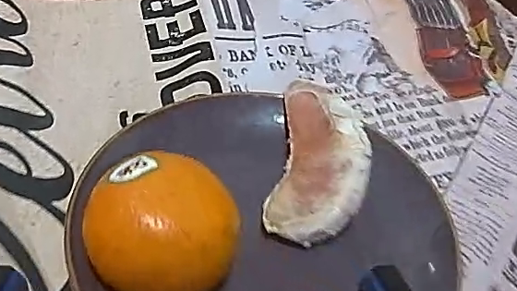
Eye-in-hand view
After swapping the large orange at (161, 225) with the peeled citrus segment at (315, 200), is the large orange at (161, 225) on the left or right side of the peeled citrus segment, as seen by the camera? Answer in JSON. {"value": "right"}
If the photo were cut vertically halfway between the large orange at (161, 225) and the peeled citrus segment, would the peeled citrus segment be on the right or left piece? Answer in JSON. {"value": "right"}
